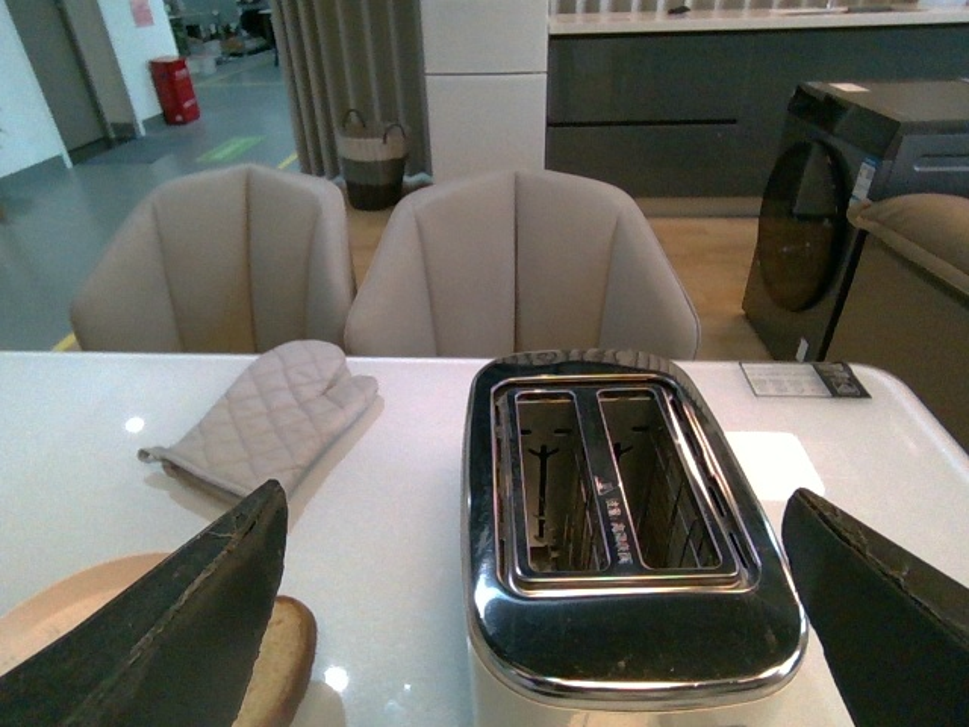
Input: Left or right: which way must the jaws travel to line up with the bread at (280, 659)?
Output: left
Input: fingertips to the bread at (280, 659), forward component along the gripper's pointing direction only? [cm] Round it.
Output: about 16 cm
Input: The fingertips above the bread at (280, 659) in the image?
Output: yes
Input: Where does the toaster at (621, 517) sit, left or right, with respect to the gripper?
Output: right
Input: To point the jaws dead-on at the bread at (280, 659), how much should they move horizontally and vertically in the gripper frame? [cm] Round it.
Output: left by 14 cm / down by 28 cm
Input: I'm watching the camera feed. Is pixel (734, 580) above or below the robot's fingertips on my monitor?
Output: below
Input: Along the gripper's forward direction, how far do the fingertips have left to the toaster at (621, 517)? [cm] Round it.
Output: about 15 cm
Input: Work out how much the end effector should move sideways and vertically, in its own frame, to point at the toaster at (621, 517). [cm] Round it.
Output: right by 6 cm / down by 14 cm
